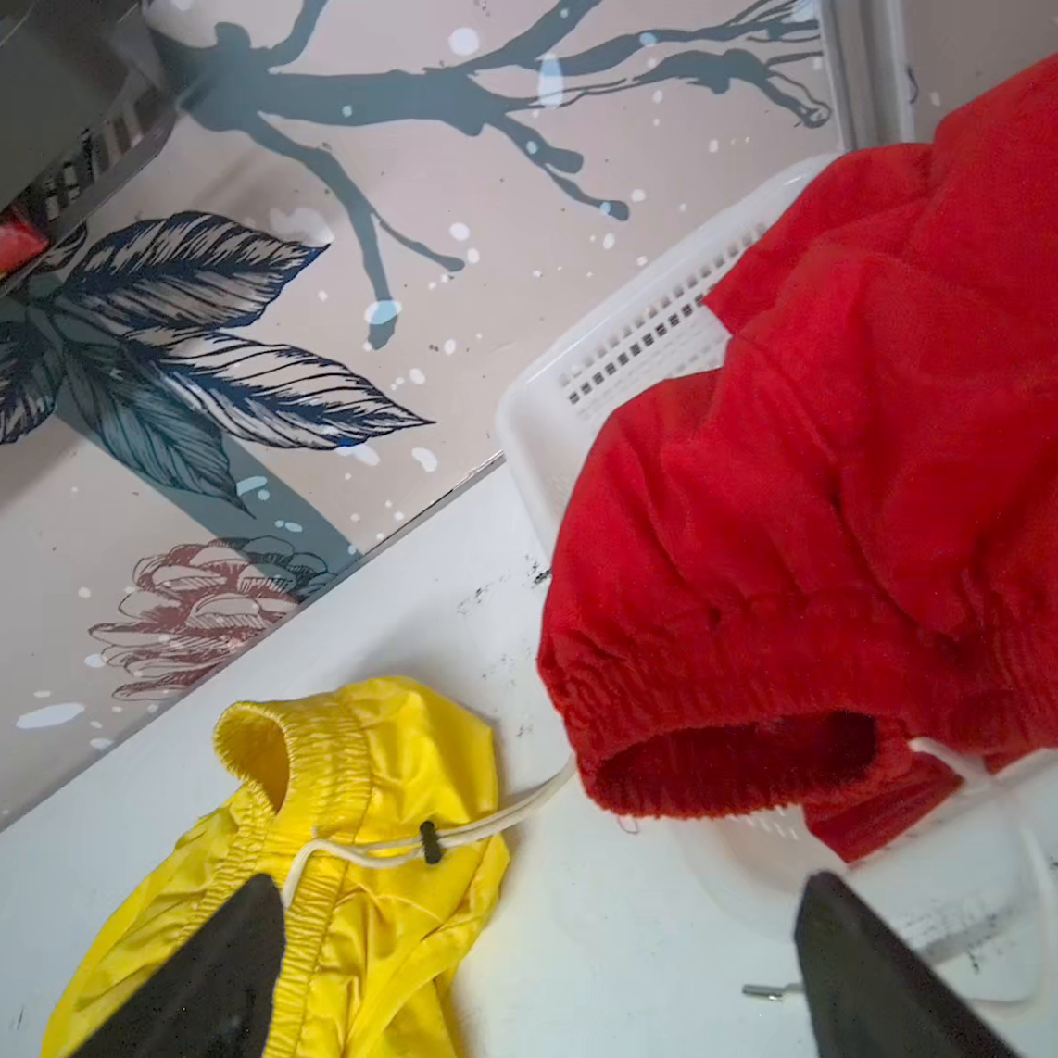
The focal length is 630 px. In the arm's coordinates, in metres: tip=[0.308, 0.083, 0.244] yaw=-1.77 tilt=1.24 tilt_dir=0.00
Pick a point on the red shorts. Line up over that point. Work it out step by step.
Red shorts: pixel (1004, 433)
Spot straight below the gripper: (828, 1040)
Gap right in the image: about 0.110 m
Gap up in the image: about 0.110 m
Image right, in the arm's axes = (cos(yaw), sin(yaw)) = (cos(-1.77), sin(-1.77)) = (-0.198, -0.980)
Image up, in the arm's axes = (-sin(yaw), cos(yaw)) = (0.980, -0.198)
Move = gap right * image right + gap up * image up = 0.110 * (-0.198, -0.980) + 0.110 * (0.980, -0.198) = (0.086, -0.130) m
Target = tip + move = (0.308, 0.083) + (0.086, -0.130) = (0.394, -0.047) m
Distance to move = sqrt(0.086^2 + (-0.130)^2) = 0.156 m
Lined up already (within 0.02 m)? 0.156 >= 0.02, so no
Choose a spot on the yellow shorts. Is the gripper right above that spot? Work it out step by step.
Yellow shorts: pixel (346, 877)
Spot straight below the gripper: (828, 1040)
Gap right in the image: about -0.219 m
Gap up in the image: about 0.073 m
Image right, in the arm's axes = (cos(yaw), sin(yaw)) = (cos(-1.77), sin(-1.77)) = (-0.198, -0.980)
Image up, in the arm's axes = (-sin(yaw), cos(yaw)) = (0.980, -0.198)
Move = gap right * image right + gap up * image up = -0.219 * (-0.198, -0.980) + 0.073 * (0.980, -0.198) = (0.115, 0.200) m
Target = tip + move = (0.308, 0.083) + (0.115, 0.200) = (0.423, 0.283) m
Distance to move = sqrt(0.115^2 + 0.200^2) = 0.231 m
Lined up (within 0.02 m)? 0.231 >= 0.02, so no
